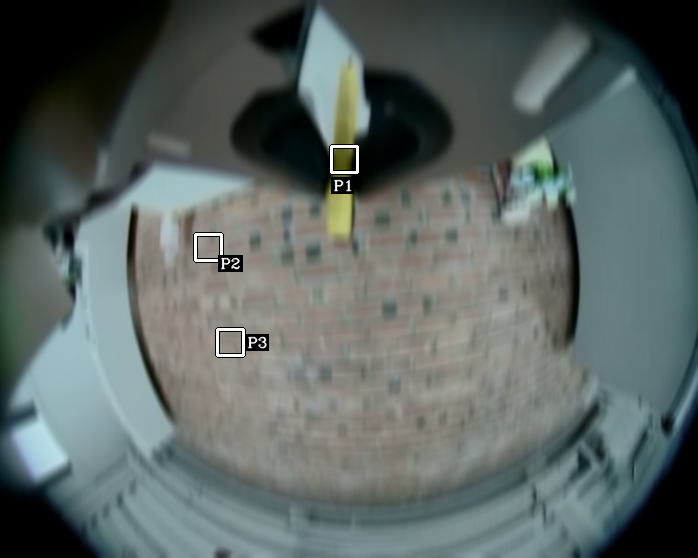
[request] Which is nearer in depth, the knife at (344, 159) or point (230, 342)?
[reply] The knife at (344, 159).
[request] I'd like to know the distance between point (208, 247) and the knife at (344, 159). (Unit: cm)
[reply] 59 cm.
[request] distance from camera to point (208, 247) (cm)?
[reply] 45 cm.
